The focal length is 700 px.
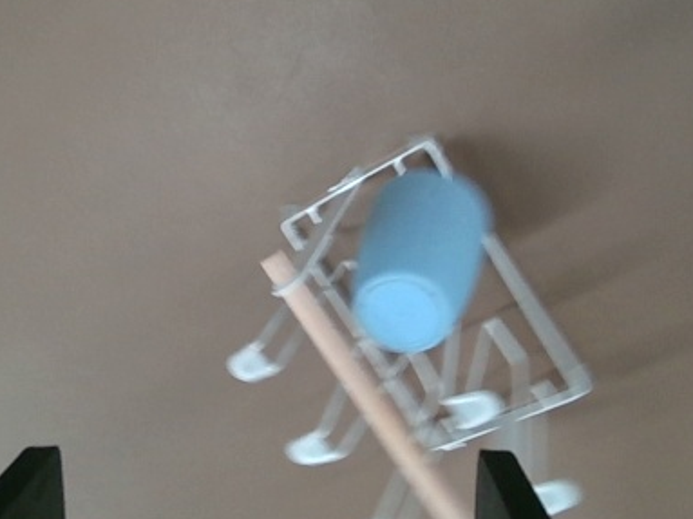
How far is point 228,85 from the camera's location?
0.51 meters

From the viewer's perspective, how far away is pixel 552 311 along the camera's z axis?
1.727 feet

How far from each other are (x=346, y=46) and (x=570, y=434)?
34.7 centimetres

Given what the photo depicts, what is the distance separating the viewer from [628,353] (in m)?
0.53

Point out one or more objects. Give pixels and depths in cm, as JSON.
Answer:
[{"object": "wooden dowel", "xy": [380, 416], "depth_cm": 38.5}, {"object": "cup", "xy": [417, 257], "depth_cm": 37.0}]

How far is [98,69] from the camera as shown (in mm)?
530

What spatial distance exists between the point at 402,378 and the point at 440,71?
25.0cm

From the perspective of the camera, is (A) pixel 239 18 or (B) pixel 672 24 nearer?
(B) pixel 672 24

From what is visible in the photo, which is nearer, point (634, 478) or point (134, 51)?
point (134, 51)

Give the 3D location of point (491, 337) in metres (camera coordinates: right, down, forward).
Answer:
(0.110, 0.059, 0.546)

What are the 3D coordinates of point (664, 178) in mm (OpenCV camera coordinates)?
(210, -54, 469)

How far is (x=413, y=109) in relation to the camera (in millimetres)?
488

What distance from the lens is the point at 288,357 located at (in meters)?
0.60

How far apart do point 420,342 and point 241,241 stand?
0.757 feet

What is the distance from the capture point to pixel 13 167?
58.4cm

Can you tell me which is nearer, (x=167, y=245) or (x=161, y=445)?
(x=167, y=245)

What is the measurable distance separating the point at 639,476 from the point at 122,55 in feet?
1.70

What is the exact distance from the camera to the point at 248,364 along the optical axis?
0.42m
